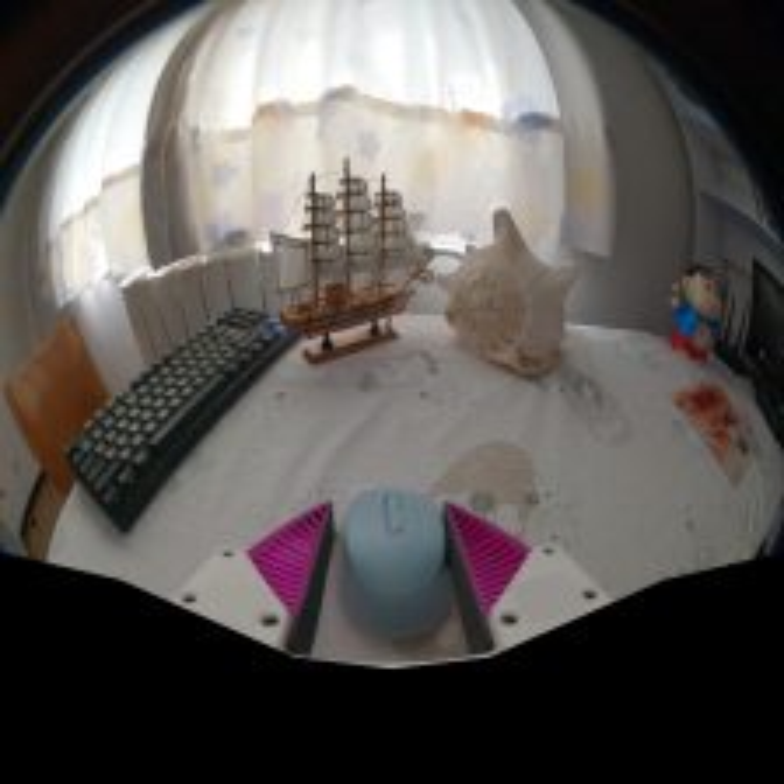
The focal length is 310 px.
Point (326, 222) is 0.16 m above the work surface.
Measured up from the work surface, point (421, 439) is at 0.00 m.
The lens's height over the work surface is 0.19 m.
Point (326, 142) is 0.32 m above the work surface.
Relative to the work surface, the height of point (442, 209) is 0.17 m.
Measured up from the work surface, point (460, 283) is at 0.08 m.
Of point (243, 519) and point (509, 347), point (509, 347) is higher.
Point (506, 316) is 0.06 m above the work surface.
